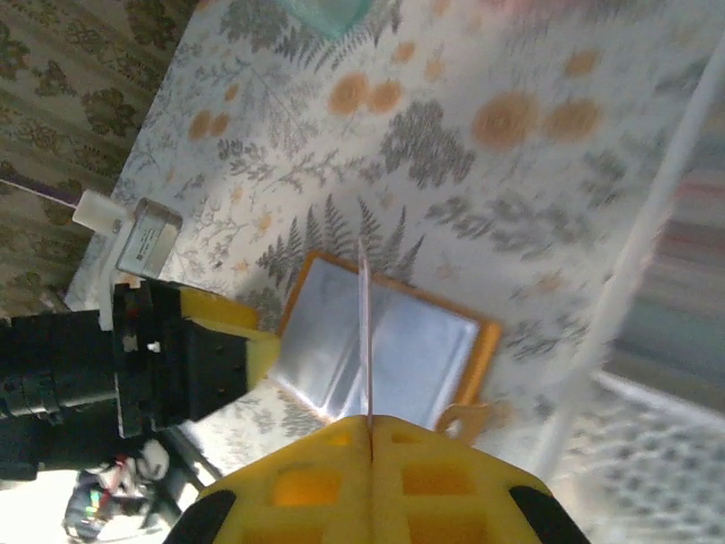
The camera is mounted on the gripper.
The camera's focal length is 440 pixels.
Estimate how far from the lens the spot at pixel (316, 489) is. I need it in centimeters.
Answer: about 7.2 centimeters
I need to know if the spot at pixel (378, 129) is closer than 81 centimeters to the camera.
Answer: yes
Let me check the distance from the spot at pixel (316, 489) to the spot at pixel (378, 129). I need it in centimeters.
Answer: about 30.6 centimeters
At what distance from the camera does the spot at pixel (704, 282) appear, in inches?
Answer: about 6.1 inches
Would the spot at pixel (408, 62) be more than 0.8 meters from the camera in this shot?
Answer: no
